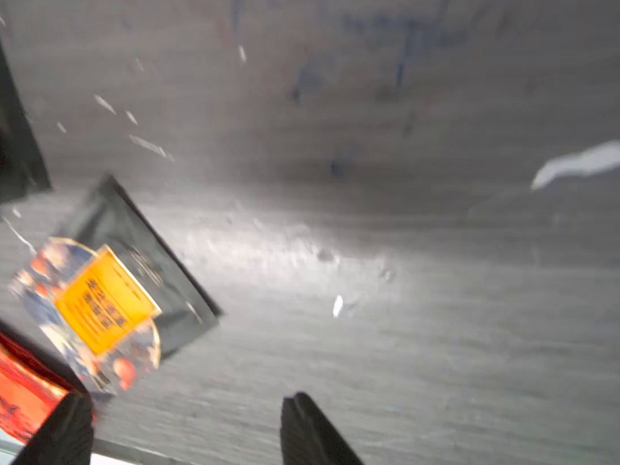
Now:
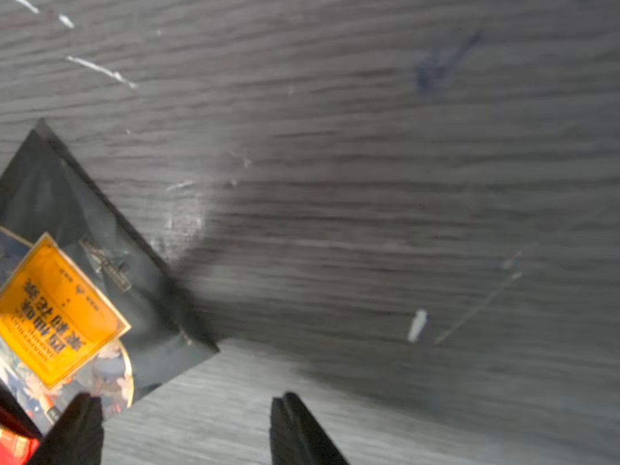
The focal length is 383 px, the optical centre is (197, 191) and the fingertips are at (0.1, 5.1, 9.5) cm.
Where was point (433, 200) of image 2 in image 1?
[342, 233]
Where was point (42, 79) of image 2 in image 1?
[112, 149]
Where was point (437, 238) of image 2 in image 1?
[345, 254]
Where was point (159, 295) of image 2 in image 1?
[181, 288]
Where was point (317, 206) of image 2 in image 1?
[278, 234]
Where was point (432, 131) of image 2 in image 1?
[339, 195]
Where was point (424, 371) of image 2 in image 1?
[343, 335]
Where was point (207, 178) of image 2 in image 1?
[214, 215]
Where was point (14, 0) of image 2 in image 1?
[97, 100]
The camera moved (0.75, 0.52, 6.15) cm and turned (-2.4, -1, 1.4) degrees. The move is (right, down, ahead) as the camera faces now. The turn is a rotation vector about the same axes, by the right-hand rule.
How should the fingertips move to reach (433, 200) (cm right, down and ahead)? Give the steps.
Match in image 1: (342, 233)
Lens distortion: small
Without the rotation = (342, 233) rotated by (2.4, 1, -1.4) degrees = (350, 213)
Parallax in x = 350 - 433 = -83 px
Pixels from centre = 350 - 197 = 153 px
Depth = (focal length × move right - pixels from centre × move ahead) / parallax = (383 × 0.75 - 153 × 6.15) / (-83) = (287.25 - 940.95) / (-83) = -653.7 / (-83) = 7.9 cm
Right of the camera = (x - centre x) × depth / focal length = (433 - 197) × 7.9 / 383 = 4.9 cm
Down from the camera = (y - centre y) × depth / focal length = (200 - 191) × 7.9 / 383 = 0.2 cm
From the fingertips = (right, down, depth) - fingertips = (4.9, 0.2, 7.9) - (0.1, 5.1, 9.5) = (4.8, -4.9, -1.6) cm
Would closing now pinch that exact spot? no
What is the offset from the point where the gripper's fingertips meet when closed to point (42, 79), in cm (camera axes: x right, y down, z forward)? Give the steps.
Match in image 1: (112, 149)
Lens distortion: small
Without the rotation = (112, 149) rotated by (2.4, 1, -1.4) degrees = (117, 135)
Parallax in x = 117 - 42 = 75 px
Pixels from centre = 117 - 197 = -80 px
Depth = (focal length × move right - pixels from centre × move ahead) / parallax = (383 × 0.75 - (-80) × 6.15) / 75 = (287.25 - (-492)) / 75 = 779.25 / 75 = 10.4 cm
Right of the camera ≈ -4.2 cm
Down from the camera ≈ -2.8 cm
From the fingertips = (right, down, depth) - fingertips = (-4.2, -2.8, 10.4) - (0.1, 5.1, 9.5) = (-4.3, -7.9, 0.9) cm
Would closing now pinch that exact spot? no
